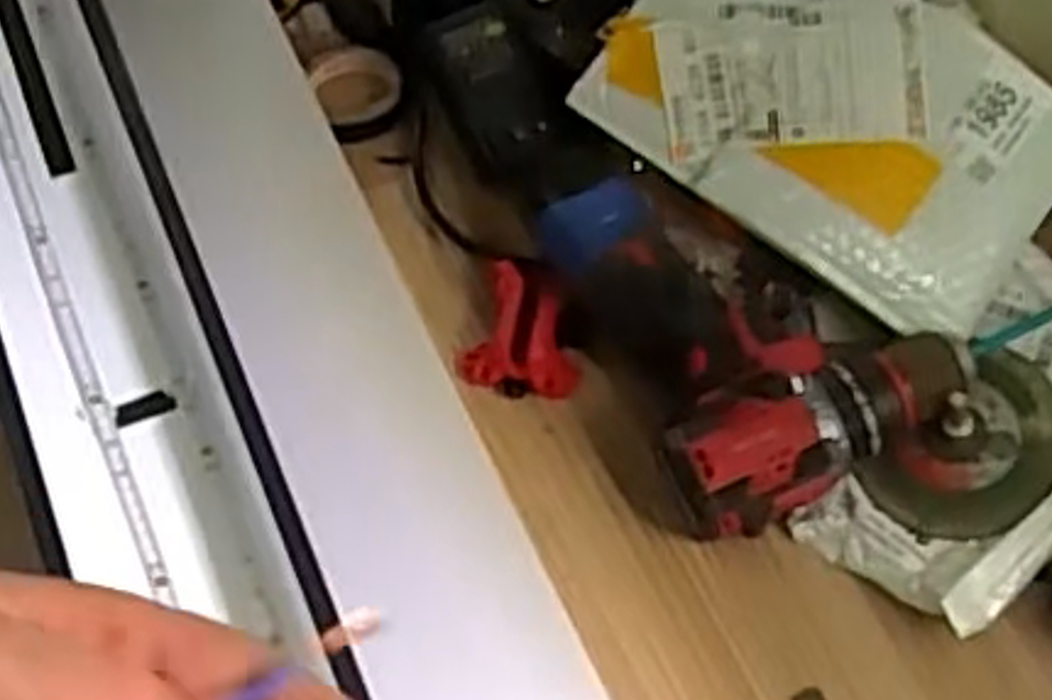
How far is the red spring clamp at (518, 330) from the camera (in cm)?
69.5
